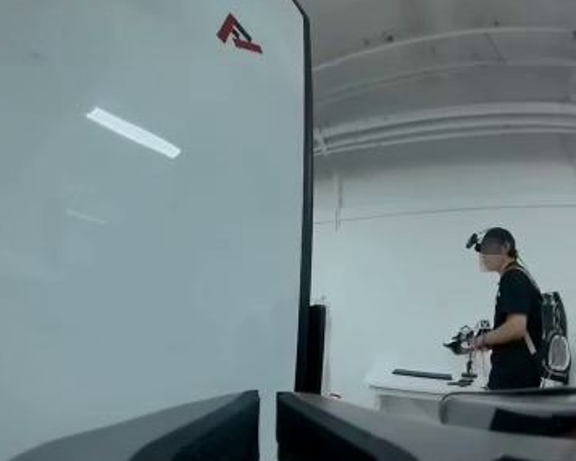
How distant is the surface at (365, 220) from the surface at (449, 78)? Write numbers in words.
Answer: One hundred seventy-eight centimetres.
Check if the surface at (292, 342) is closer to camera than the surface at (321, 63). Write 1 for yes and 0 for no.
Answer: 1
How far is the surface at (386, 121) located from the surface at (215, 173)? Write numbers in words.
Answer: Two hundred thirty-one centimetres.
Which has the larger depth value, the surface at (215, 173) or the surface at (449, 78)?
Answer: The surface at (449, 78).
